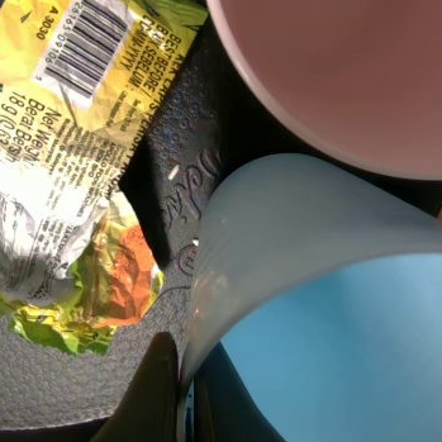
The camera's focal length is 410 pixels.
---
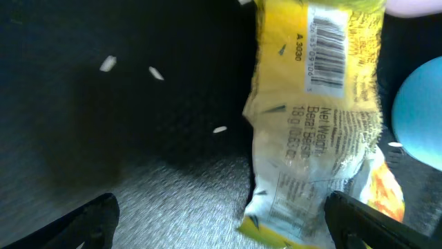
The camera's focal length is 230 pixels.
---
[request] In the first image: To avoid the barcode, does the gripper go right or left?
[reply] Right
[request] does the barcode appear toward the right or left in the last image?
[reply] Right
